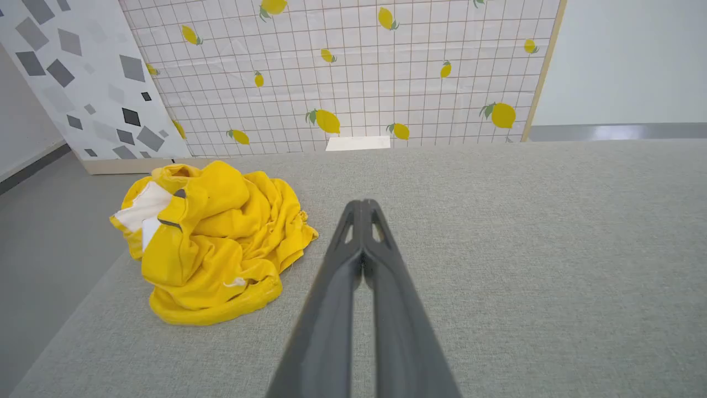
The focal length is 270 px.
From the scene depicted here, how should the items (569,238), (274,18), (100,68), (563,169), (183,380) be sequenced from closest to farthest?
(183,380)
(569,238)
(563,169)
(274,18)
(100,68)

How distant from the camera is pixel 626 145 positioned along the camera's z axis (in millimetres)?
393

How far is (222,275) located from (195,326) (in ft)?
0.172

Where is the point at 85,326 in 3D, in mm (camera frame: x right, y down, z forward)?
(-259, 136, 250)

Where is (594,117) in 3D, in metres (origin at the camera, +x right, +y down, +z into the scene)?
(0.961, -0.279, 1.030)

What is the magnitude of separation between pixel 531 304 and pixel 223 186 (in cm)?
29.9

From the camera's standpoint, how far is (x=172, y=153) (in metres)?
1.080

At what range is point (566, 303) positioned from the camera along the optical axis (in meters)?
0.206

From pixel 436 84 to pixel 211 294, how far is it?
2.739 feet

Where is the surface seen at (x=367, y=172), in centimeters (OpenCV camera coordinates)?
(2.4, -2.3, 38.9)

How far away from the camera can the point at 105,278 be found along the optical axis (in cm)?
30.1

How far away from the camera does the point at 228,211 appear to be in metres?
0.264

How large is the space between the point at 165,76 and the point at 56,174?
3.085ft

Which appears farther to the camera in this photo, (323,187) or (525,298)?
(323,187)

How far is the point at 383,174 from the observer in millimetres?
376

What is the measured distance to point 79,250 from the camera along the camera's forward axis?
0.845 m

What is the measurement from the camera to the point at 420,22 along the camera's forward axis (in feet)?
2.449

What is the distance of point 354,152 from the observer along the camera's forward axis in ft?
1.485

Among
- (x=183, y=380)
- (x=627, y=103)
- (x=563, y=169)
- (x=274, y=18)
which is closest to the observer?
(x=183, y=380)

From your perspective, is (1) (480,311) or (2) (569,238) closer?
(1) (480,311)

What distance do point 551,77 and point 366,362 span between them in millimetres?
1170

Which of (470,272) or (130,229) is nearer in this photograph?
(470,272)

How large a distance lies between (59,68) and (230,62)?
2.097ft
